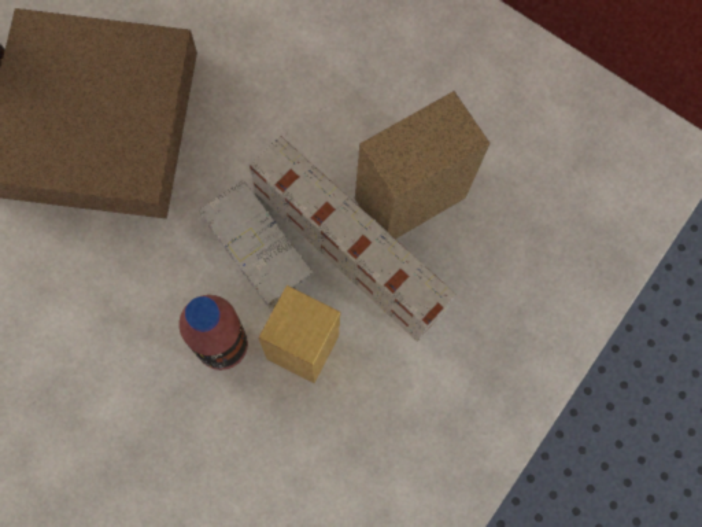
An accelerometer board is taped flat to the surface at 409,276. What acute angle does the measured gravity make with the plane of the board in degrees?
90 degrees
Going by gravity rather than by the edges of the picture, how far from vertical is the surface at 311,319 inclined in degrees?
90 degrees
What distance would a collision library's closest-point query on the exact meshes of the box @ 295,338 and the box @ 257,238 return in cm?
1.8 centimeters
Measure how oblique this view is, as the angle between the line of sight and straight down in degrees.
15 degrees
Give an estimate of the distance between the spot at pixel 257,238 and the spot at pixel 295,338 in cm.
17.3 centimeters
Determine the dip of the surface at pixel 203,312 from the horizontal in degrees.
0 degrees
